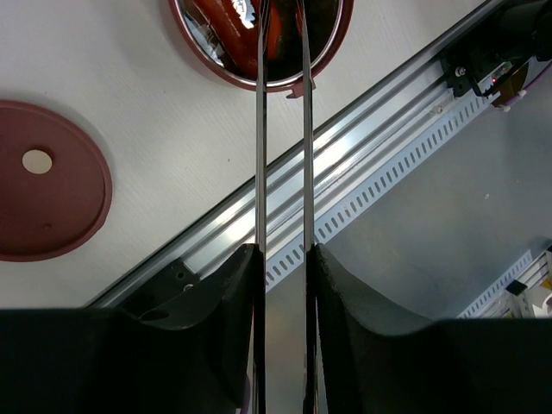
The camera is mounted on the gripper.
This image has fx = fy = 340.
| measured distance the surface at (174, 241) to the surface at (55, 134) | 15.4 centimetres. |
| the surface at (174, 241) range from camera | 37.4 centimetres. |
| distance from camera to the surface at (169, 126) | 33.2 centimetres. |
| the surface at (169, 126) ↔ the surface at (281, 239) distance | 18.9 centimetres. |
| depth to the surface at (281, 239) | 42.7 centimetres. |
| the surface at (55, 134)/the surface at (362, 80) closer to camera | The surface at (55, 134). |
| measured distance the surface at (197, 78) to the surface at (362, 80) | 19.5 centimetres. |
